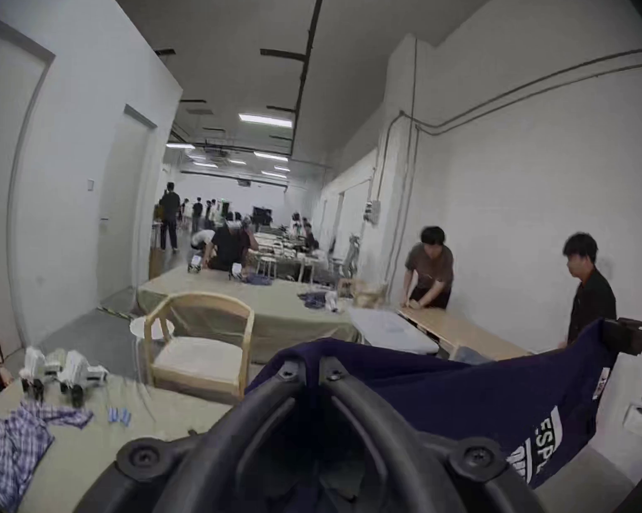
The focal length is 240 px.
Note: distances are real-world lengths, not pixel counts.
| point-to-point distance the spot at column 395, row 139–the spot at column 156, row 81 | 3.75 m |
| camera-to-spot at column 156, row 81 distance | 2.01 m |
| the spot at column 317, row 273 depth estimate | 4.07 m |
| the spot at column 340, row 314 observed depth | 2.16 m |
| the spot at column 153, row 159 depth value | 2.63 m |
